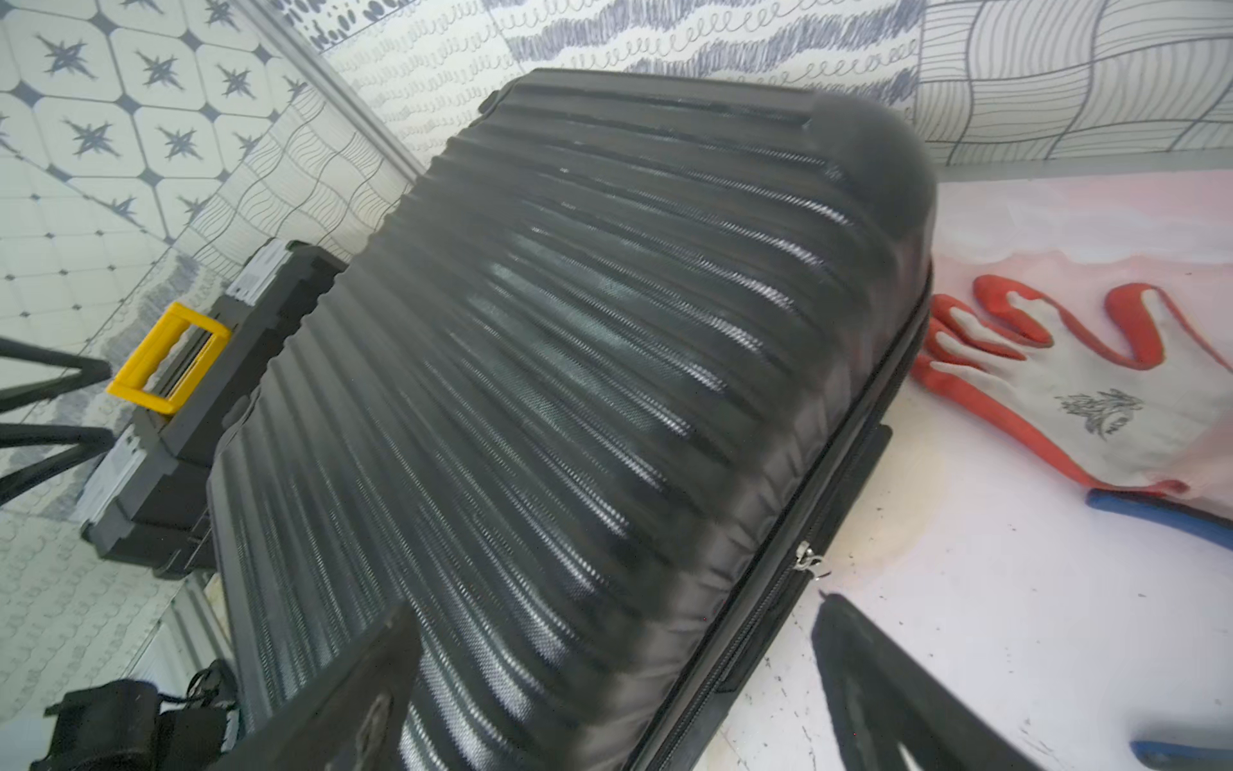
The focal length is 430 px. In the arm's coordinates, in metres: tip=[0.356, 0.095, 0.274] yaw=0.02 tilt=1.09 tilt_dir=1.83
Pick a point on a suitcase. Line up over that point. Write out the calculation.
Suitcase: pixel (559, 435)
Where the gripper would land: (741, 658)
Error right in the picture ≈ -0.041 m
Error up in the picture ≈ 0.067 m
Picture right, in the arm's axes = (cos(yaw), sin(yaw)) = (cos(0.02), sin(0.02)) = (1.000, 0.020)
Picture up, in the arm's axes = (-sin(yaw), cos(yaw)) = (-0.020, 1.000)
Move = error right × picture right + error up × picture up = -0.041 × (1.000, 0.020) + 0.067 × (-0.020, 1.000) = (-0.042, 0.066) m
Target = tip + move = (0.356, 0.095) + (-0.042, 0.066) = (0.314, 0.161) m
Length of the move = √((-0.042)² + 0.066²) = 0.078 m
Lined up before the move (within 0.02 m)? 0.078 ≥ 0.02, so no
